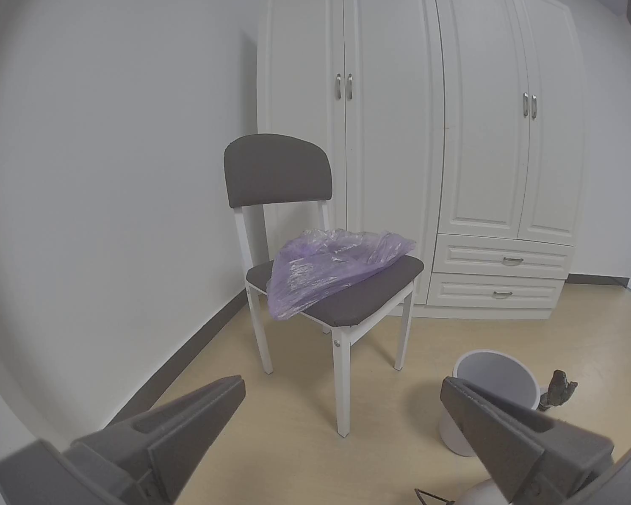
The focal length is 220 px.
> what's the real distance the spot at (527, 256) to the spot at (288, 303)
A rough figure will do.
Approx. 1102 millimetres.
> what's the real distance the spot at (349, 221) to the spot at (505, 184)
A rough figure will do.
Approx. 708 millimetres.
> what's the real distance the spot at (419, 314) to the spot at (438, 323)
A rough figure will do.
Approx. 107 millimetres.
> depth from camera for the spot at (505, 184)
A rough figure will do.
Approx. 711 millimetres.
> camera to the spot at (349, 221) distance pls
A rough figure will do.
Approx. 957 millimetres.
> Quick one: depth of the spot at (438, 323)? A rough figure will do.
Approx. 948 millimetres.
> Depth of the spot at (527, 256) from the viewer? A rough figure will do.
Approx. 748 millimetres.
